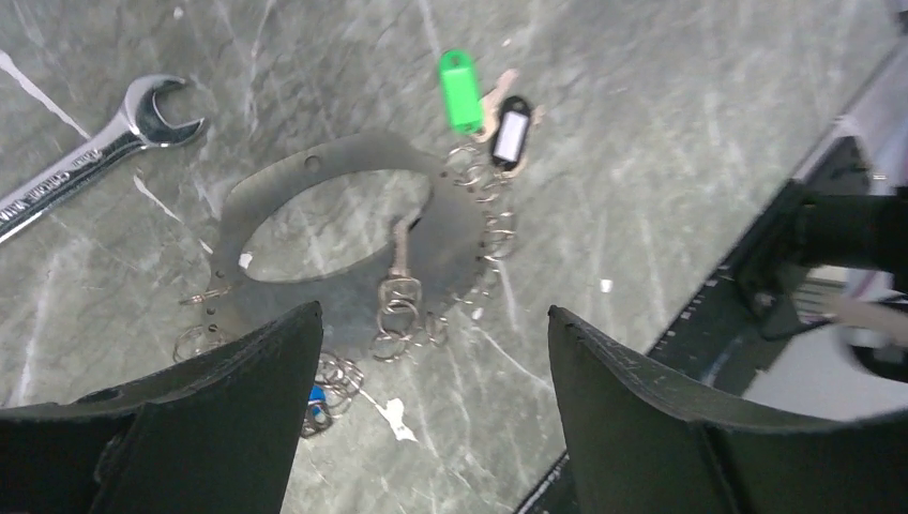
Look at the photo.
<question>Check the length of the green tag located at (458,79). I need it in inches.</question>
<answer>1.9 in</answer>
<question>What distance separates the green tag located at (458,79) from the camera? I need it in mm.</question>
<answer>275 mm</answer>
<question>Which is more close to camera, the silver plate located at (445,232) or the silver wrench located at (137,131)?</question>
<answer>The silver wrench</answer>
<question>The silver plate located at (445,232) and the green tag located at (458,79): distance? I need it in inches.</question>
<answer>3.6 in</answer>
